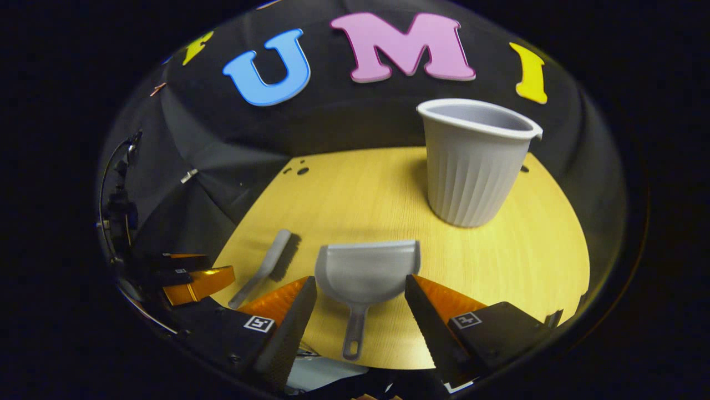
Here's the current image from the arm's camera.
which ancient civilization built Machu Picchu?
the Inca
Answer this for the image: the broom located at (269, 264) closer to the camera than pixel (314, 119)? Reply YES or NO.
YES
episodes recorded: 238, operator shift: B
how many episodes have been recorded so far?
238 episodes
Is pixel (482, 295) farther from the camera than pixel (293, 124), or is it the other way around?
pixel (293, 124)
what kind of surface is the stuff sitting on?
a light wood-look tabletop
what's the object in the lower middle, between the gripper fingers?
It's a grey dustpan with a short handle.
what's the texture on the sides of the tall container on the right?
It has ridges running up and down its sides.
